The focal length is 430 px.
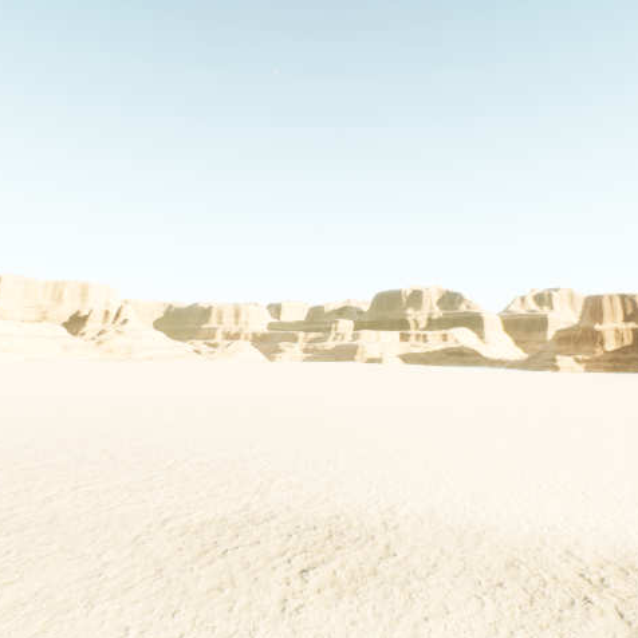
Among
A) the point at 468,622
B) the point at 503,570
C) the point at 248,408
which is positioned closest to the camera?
the point at 468,622

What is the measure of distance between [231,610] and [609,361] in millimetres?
89878

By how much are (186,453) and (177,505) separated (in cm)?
518

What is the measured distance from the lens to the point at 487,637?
5.99 m

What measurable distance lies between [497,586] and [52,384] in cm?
4332

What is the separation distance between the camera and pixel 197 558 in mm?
7841

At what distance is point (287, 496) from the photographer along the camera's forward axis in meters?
11.2

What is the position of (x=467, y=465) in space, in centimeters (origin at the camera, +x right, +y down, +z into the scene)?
(497, 500, 1480)

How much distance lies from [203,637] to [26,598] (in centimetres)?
298

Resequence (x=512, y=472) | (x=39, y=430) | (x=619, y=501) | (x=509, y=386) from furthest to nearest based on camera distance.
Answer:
1. (x=509, y=386)
2. (x=39, y=430)
3. (x=512, y=472)
4. (x=619, y=501)

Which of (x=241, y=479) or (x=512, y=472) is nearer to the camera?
(x=241, y=479)

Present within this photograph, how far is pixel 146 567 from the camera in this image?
7442mm

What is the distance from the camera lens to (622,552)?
8688 millimetres

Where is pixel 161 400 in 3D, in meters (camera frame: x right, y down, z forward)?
(-11.21, 5.84, 30.05)

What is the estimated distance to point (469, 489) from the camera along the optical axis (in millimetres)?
12245

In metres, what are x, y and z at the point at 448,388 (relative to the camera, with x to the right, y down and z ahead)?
(13.29, 7.28, 45.15)

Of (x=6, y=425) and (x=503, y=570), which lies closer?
(x=503, y=570)

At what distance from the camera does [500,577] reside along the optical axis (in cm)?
759

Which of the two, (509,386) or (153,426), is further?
(509,386)

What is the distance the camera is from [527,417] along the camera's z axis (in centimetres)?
2605

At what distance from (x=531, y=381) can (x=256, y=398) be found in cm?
4207

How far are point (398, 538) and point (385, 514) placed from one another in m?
1.29

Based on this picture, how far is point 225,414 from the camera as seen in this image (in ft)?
79.6
